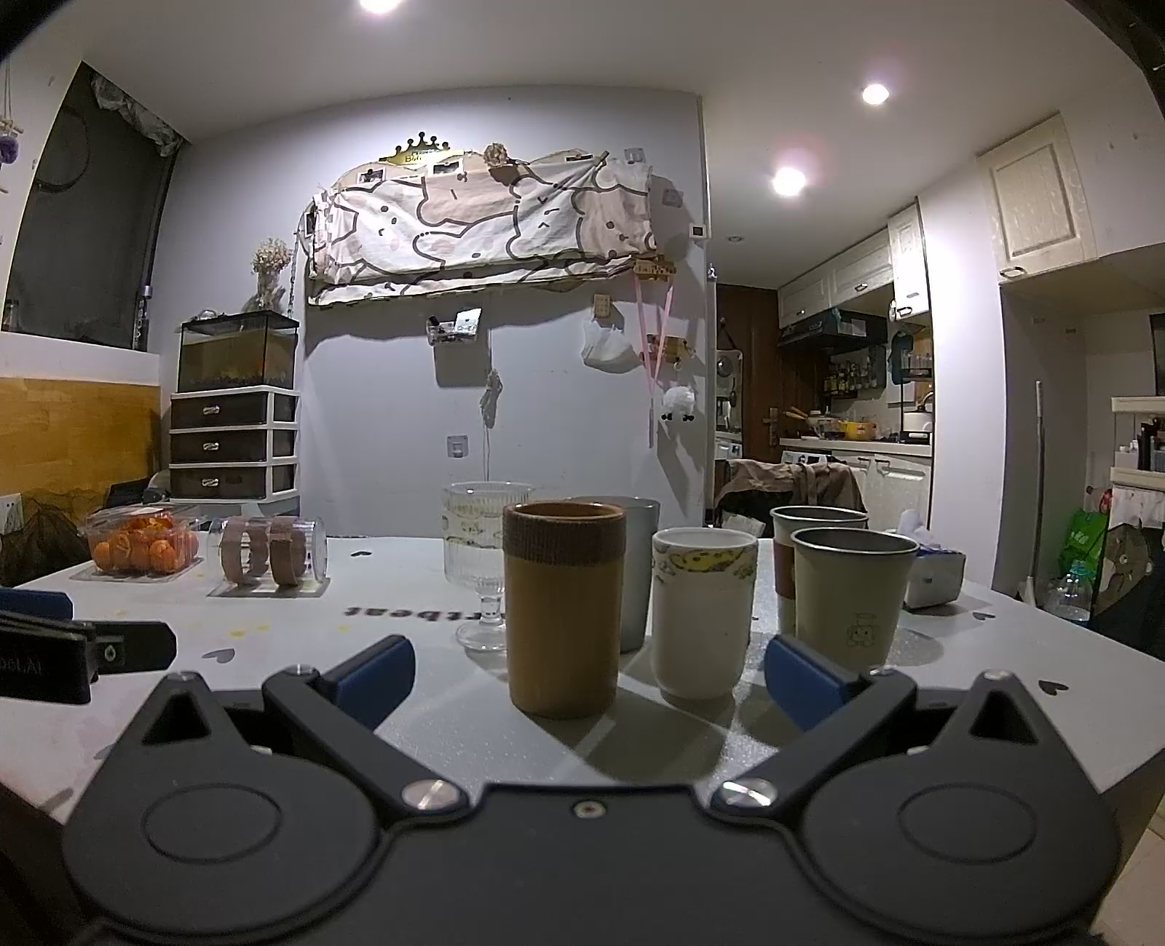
Estimate how far from the lens the white ceramic cup at (x=703, y=612) is. I need it in cm.
30.0

What would the white ceramic cup at (x=703, y=612) measure tip to tip? I need it in cm.
10.7

What would you say the width of the white ceramic cup at (x=703, y=612) is? I need it in cm.
6.0

Which object has the greater depth, the brown bamboo cup at (x=565, y=608) or the tissue box at (x=936, y=575)?
tissue box

